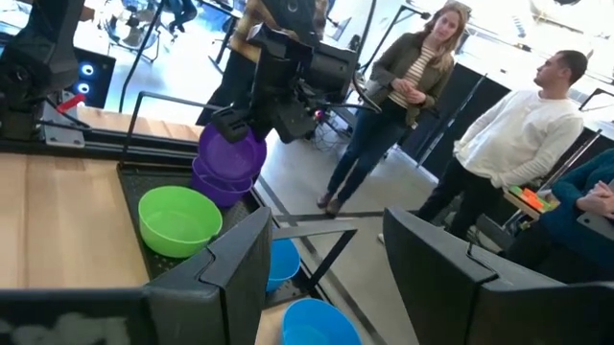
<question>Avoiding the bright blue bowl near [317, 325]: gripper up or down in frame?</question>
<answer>up</answer>
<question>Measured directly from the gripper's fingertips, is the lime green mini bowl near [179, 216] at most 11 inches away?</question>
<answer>no</answer>
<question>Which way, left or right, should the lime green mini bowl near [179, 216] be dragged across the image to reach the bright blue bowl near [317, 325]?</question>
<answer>right</answer>
